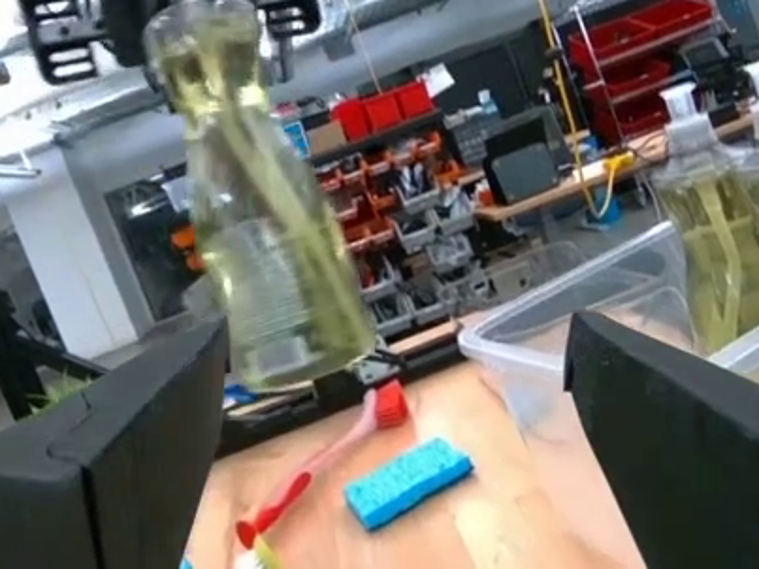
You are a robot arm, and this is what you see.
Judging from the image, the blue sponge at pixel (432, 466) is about 4.1 inches long.
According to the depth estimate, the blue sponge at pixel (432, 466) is 20.4 inches from the camera.
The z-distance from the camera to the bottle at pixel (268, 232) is 11.4 inches.
